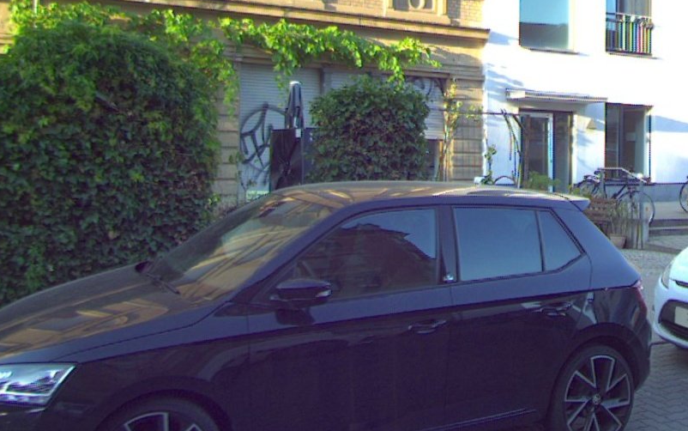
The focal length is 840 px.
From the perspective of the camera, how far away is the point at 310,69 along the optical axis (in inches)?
655

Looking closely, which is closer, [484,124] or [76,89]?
[76,89]

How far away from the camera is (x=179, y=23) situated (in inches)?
574

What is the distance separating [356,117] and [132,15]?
713cm

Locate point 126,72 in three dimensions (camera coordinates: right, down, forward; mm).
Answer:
(-1973, -1267, 7945)

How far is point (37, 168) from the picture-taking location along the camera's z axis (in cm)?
764

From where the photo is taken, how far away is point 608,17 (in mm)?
19743

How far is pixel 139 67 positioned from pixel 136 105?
0.34 meters

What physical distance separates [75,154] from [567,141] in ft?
45.7

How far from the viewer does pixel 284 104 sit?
1371cm

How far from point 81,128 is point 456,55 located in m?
11.3

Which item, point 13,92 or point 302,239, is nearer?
point 302,239

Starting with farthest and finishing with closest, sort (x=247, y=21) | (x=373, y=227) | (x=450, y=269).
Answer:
(x=247, y=21) > (x=373, y=227) > (x=450, y=269)

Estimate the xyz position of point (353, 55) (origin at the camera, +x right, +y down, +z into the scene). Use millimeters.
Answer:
(189, -2932, 15991)

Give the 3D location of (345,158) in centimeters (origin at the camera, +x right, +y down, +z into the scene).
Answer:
(3, -60, 913)

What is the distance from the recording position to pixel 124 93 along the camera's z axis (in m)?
7.99

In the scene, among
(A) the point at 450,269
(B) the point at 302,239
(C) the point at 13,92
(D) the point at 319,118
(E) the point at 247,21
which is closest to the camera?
(B) the point at 302,239

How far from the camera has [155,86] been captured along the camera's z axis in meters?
8.03

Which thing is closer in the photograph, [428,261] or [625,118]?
[428,261]

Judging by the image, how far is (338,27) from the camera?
1630 cm

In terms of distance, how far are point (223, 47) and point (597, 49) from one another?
30.0 feet

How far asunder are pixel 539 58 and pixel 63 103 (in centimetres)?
1317

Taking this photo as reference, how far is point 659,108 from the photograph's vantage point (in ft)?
67.2
